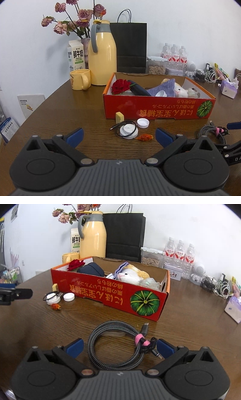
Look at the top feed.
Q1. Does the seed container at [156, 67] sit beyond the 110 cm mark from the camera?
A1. No

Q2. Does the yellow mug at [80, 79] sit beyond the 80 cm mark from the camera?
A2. No

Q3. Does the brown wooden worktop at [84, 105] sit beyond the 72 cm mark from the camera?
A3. No

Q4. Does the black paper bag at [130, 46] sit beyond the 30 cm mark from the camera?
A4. Yes

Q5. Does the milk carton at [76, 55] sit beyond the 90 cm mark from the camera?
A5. No

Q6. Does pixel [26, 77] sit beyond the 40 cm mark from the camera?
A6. Yes

